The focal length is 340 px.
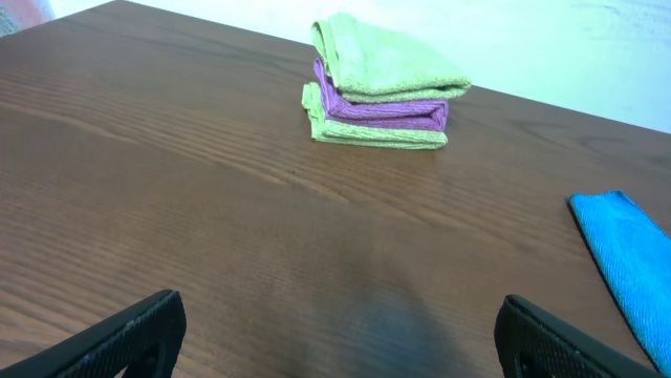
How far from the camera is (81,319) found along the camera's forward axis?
0.705ft

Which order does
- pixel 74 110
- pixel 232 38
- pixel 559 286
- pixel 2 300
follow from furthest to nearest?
pixel 232 38
pixel 74 110
pixel 559 286
pixel 2 300

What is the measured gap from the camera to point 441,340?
240mm

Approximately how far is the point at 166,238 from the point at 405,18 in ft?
1.575

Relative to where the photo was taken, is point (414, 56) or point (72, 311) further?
point (414, 56)

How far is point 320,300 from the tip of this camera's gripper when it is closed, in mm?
160

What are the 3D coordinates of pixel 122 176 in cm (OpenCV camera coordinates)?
(-19.6, -1.1, 30.7)

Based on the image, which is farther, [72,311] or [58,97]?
[58,97]

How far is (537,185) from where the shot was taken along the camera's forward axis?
39.1 centimetres

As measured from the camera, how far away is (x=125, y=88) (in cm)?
41.1

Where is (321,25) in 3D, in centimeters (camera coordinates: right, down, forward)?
(-1.8, -17.9, 37.1)

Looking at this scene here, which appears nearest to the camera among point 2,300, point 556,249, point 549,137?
point 2,300

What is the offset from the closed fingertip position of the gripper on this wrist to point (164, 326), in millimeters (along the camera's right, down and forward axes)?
(-43, 1, -9)

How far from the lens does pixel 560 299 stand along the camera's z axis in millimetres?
280

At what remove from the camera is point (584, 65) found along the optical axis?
0.528 metres

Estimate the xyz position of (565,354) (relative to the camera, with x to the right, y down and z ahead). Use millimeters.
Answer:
(45, 33, 67)

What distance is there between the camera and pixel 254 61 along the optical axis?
20.20 inches

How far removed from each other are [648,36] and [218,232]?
25.17 inches

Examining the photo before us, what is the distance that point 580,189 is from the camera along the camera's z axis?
1.302ft

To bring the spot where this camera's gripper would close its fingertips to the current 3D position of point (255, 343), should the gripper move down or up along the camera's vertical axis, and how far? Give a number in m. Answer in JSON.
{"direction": "down", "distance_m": 0.066}

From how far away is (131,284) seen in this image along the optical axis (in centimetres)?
23.6

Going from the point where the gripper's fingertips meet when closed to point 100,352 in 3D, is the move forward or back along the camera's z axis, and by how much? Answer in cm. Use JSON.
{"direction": "back", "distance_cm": 3.1}

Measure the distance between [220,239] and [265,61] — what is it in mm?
341

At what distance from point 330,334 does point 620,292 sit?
0.247 metres

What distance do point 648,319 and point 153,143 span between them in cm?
46.4

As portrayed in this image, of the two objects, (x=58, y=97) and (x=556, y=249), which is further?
(x=58, y=97)

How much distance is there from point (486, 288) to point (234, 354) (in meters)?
0.199
